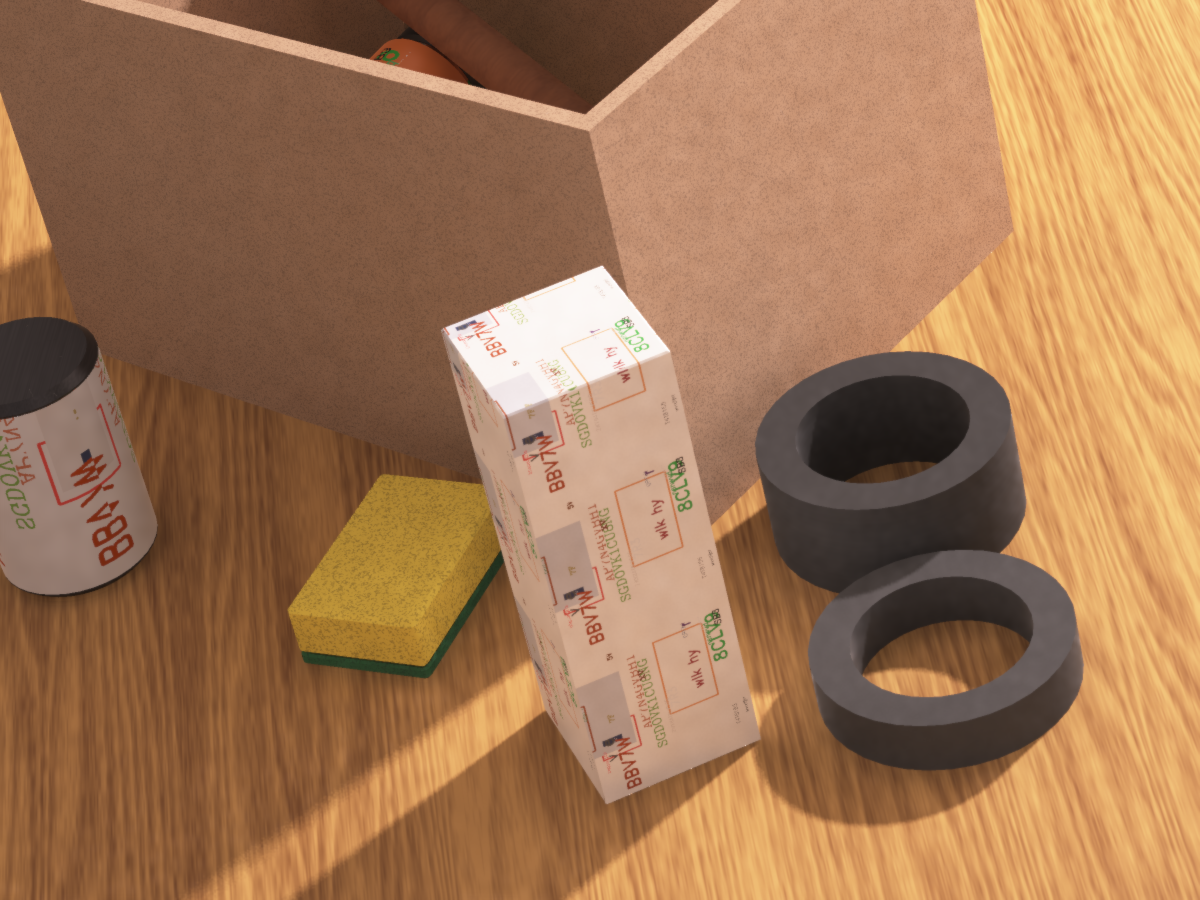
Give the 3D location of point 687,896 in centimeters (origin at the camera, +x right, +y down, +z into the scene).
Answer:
(3.5, 17.7, 160.2)

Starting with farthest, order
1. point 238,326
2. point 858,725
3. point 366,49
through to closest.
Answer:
point 366,49 → point 238,326 → point 858,725

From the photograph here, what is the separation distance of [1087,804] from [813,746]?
0.122 m

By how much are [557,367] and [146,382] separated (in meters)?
0.461

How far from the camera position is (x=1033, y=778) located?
161.7 cm

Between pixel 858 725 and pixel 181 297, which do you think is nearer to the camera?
pixel 858 725

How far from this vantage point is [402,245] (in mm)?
1782

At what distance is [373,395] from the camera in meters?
1.867

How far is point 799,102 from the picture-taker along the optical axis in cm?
176.2

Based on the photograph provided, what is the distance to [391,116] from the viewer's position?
1.731m

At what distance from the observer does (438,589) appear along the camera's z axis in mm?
1743

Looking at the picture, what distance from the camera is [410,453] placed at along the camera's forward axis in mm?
1876

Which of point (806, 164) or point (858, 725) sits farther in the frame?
point (806, 164)

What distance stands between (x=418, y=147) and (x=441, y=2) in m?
0.252

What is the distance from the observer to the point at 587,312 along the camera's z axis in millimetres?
1582

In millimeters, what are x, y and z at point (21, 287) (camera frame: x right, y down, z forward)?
(-295, -83, 2062)

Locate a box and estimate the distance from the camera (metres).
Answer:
[604, 531], 1.583 metres

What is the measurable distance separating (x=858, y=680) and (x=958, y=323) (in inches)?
10.98
